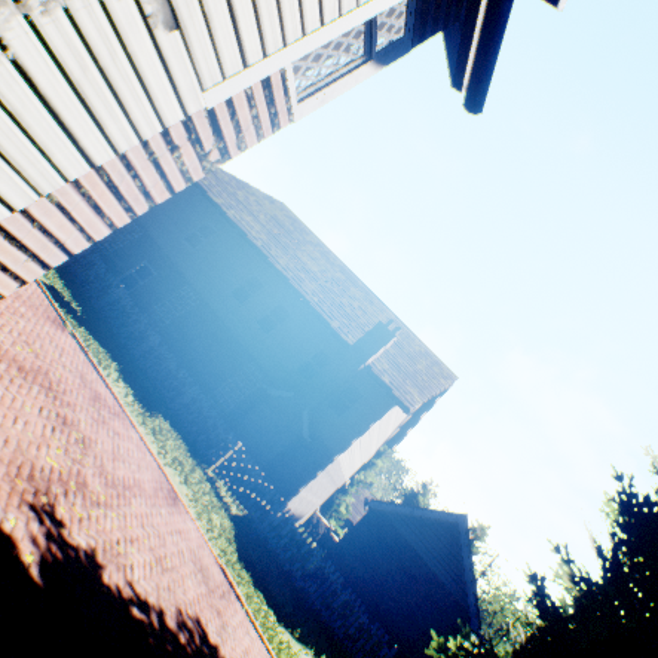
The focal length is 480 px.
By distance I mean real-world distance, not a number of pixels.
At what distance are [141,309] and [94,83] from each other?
21.4m

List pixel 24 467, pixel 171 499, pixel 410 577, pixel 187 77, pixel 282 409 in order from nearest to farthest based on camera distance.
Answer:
pixel 187 77, pixel 24 467, pixel 171 499, pixel 410 577, pixel 282 409

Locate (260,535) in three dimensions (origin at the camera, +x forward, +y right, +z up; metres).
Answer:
(16.06, -2.10, -6.60)

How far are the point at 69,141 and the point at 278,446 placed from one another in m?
17.6

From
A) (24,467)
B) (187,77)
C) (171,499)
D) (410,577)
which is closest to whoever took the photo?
(187,77)

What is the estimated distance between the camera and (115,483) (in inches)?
371

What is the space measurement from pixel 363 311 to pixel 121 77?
73.7ft

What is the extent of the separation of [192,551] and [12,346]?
5.44 m

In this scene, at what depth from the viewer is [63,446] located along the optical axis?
28.0ft

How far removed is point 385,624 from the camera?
17.4 m

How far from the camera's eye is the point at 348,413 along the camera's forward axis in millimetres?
20299

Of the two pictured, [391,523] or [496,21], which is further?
[391,523]

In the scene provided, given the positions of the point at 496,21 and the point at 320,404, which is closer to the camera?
the point at 496,21

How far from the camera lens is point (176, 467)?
45.0 ft

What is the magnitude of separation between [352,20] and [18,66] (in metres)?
2.21

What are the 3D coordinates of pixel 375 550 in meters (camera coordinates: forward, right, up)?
(18.31, 1.82, -8.27)

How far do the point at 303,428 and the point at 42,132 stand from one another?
57.6 ft

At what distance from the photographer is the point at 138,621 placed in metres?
7.10

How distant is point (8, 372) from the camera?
8.56 metres

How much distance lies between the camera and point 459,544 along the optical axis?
1813 cm

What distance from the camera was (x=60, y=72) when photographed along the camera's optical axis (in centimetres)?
252

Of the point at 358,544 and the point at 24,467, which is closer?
the point at 24,467

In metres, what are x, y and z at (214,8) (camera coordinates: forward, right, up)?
(2.74, -0.66, 1.87)
